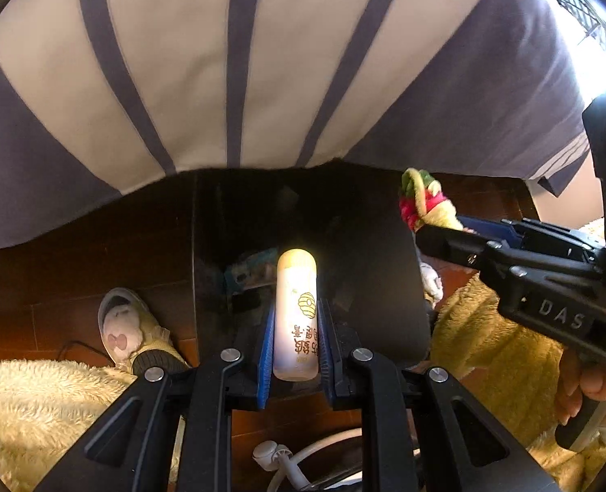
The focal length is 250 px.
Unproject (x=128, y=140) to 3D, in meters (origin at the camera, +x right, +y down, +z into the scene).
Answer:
(-0.096, -0.058, 0.104)

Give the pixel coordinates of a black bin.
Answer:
[382, 267]

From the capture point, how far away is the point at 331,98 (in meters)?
0.120

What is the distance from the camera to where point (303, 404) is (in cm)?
35.6

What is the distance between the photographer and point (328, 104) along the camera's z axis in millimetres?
125

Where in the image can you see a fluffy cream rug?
[24,406]

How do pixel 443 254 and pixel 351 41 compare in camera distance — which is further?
pixel 443 254

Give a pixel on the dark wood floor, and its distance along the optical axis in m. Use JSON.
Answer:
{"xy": [94, 243], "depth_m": 0.321}

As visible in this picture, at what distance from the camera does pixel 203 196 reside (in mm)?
183

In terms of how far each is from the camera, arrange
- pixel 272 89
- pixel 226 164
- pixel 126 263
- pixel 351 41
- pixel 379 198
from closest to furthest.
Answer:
pixel 351 41 → pixel 272 89 → pixel 226 164 → pixel 379 198 → pixel 126 263

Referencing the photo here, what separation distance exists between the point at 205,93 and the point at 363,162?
0.498ft

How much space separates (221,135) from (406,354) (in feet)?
0.732

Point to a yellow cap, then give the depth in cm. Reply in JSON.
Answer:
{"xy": [296, 259], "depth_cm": 12.6}

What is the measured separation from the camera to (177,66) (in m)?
0.074

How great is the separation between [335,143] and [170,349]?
33.0 centimetres

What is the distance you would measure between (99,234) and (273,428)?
1.442 ft

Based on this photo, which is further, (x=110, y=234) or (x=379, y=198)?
(x=110, y=234)

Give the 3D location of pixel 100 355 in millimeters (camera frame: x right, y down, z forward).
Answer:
(-325, 177, 275)

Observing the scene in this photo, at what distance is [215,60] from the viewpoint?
79 millimetres

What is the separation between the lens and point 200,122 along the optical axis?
11.9 centimetres

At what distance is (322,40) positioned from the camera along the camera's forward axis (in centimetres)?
7.9
